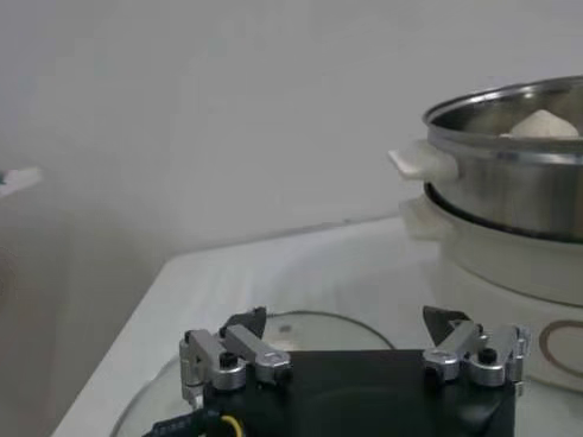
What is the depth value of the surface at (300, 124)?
about 25.6 inches

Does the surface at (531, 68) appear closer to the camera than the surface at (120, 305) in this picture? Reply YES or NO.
YES

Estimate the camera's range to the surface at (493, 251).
about 11.8 inches

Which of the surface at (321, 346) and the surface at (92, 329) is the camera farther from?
the surface at (92, 329)

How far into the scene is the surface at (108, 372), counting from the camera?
about 18.3 inches

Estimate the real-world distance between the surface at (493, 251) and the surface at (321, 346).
about 8.3 inches

